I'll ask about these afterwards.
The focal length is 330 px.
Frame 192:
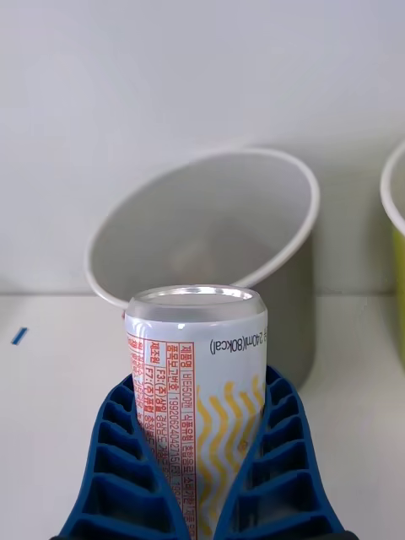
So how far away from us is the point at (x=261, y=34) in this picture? 239 mm.
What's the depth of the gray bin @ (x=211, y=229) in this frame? 374 mm or so.
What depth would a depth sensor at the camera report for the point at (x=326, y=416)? Estimated at 342 mm.
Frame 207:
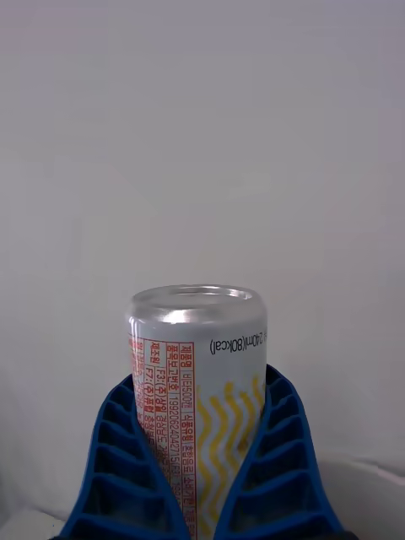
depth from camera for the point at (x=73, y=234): Roughly 326 mm from the viewpoint.
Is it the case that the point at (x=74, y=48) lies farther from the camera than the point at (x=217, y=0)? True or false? true
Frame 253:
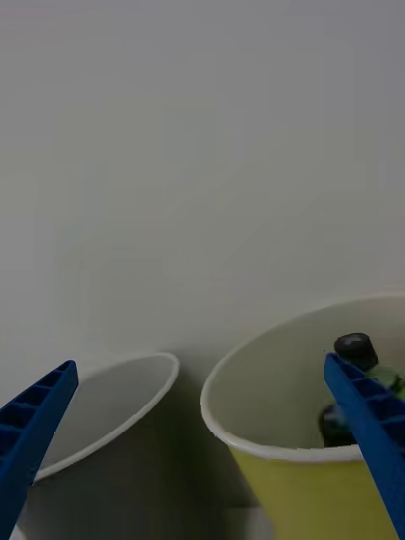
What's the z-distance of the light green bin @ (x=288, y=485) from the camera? That's 173 mm.
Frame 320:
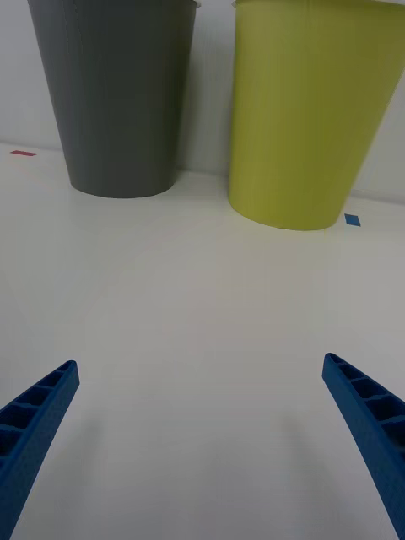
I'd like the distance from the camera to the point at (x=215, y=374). Estimated at 220 mm.
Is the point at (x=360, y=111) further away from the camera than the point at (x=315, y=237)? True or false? false
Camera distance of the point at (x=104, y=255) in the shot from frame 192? The camera is 322 mm from the point at (x=104, y=255) in the shot from frame 192.
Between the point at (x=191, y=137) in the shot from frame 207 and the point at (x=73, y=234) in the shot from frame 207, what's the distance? Looks like 150 mm.
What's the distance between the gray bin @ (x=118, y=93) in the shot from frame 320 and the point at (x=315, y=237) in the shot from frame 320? I get 287 mm.
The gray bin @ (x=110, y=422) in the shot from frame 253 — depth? I'd say 398 mm.
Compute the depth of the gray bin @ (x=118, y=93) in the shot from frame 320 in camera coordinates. About 375 mm from the camera.
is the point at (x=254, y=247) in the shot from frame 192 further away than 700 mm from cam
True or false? false
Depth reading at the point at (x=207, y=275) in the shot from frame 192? Approximately 393 mm.
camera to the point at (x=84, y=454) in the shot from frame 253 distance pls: Close to 243 mm.
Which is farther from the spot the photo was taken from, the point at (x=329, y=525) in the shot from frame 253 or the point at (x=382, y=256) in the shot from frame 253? Looks like the point at (x=382, y=256) in the shot from frame 253.
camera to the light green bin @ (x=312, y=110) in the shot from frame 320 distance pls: Around 333 mm.
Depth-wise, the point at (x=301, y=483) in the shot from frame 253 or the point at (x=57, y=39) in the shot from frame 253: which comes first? The point at (x=301, y=483) in the shot from frame 253 is nearer the lens.
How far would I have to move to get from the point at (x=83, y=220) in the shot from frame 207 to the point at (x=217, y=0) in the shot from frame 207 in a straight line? About 212 mm apart.
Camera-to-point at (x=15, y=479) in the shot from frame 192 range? Approximately 408 mm.
